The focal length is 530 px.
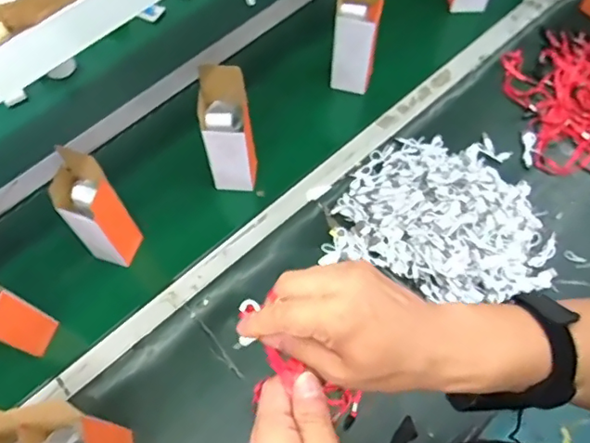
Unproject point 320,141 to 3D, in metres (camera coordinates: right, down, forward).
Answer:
(0.051, -0.168, 1.121)

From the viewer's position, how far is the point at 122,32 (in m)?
1.070

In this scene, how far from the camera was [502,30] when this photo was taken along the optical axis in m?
1.029

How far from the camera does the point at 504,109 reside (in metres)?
0.956

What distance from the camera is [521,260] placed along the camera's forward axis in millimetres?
794

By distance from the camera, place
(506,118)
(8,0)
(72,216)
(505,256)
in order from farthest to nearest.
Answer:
(506,118) > (505,256) > (72,216) > (8,0)

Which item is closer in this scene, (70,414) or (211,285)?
(70,414)

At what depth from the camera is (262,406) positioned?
1.211 feet

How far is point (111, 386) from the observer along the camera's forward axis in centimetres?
75.2

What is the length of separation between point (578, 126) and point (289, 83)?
19.89 inches

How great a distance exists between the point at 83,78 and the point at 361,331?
0.937 m

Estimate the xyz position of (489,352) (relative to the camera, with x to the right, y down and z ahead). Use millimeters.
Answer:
(129, 88, 374)

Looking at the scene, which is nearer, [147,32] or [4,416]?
[4,416]

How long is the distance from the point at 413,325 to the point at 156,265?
695 mm

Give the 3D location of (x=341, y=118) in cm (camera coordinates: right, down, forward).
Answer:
(9.5, -21.4, 111.3)

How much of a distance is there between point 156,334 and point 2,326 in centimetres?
21.5

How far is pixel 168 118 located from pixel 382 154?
38.0 cm

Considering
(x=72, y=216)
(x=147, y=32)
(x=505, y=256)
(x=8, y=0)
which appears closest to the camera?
(x=8, y=0)

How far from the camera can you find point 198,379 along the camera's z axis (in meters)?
0.786

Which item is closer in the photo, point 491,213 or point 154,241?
point 491,213

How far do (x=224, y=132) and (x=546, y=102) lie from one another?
573 mm

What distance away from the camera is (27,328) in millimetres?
718

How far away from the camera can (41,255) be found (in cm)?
90.8
